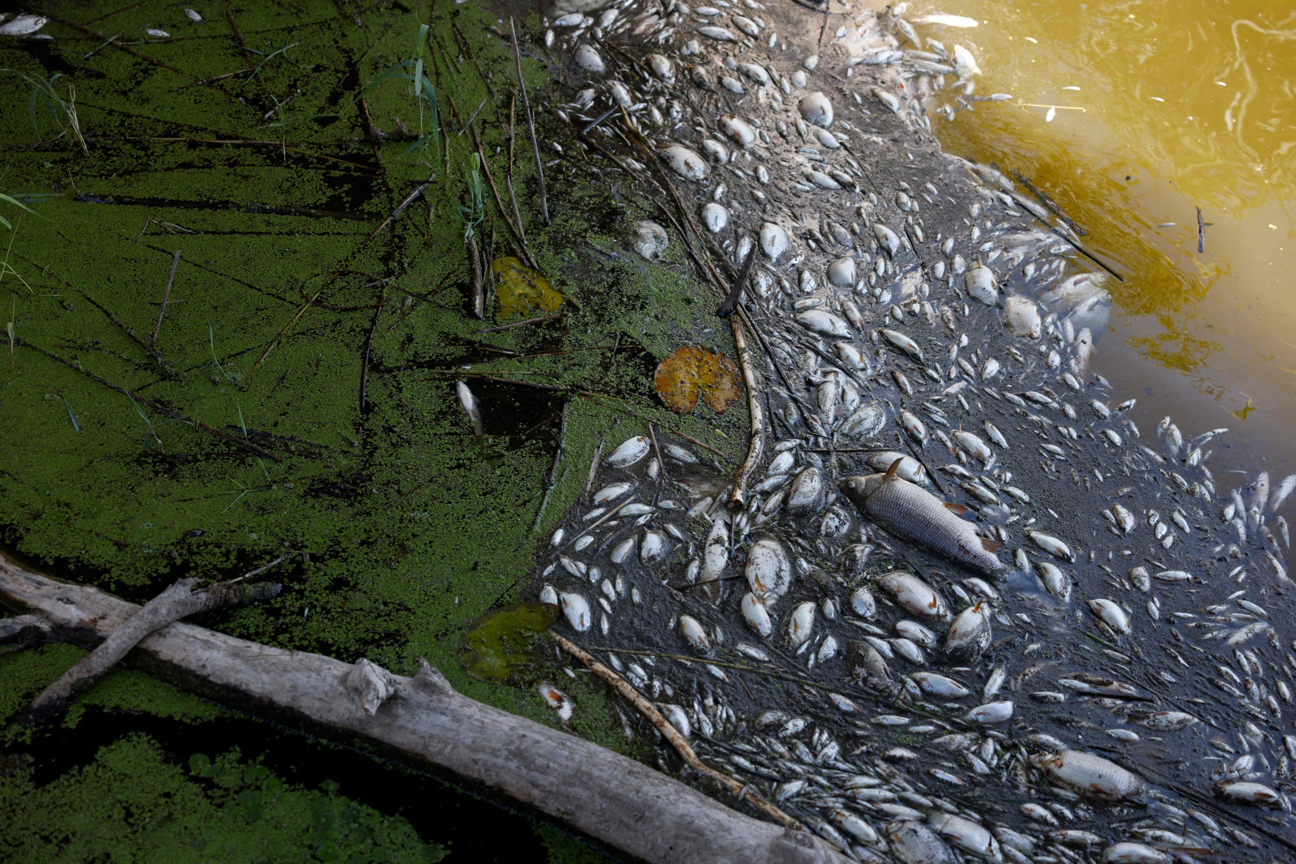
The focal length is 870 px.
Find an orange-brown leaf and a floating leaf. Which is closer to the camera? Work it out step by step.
Orange-brown leaf: at (696, 380), depth: about 174.8 cm
Floating leaf: at (506, 641), depth: about 139.2 cm
Comparison: 139.2 < 174.8
Closer to the camera: floating leaf
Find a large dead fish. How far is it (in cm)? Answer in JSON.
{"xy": [922, 518], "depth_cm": 156.0}
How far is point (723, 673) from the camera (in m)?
1.402
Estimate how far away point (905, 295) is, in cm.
195.9
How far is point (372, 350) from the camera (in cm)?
169.8
